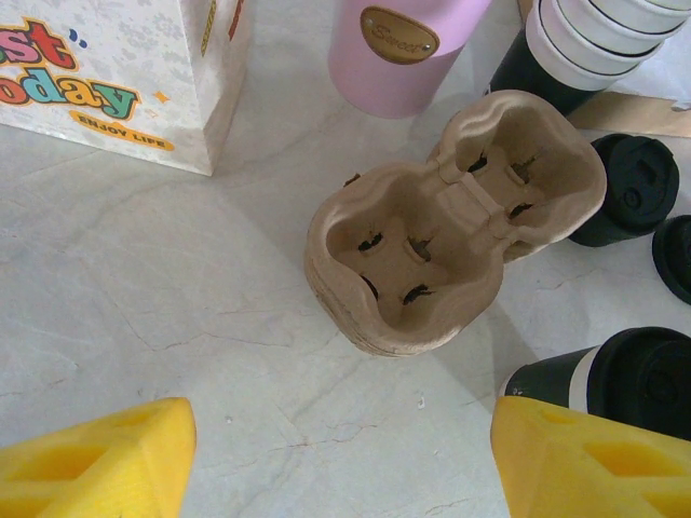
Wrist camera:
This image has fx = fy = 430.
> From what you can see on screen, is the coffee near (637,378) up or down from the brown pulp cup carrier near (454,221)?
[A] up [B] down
[B] down
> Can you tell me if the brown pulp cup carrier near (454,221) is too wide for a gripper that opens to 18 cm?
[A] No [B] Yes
[A] No
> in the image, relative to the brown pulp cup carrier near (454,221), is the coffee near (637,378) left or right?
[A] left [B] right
[B] right
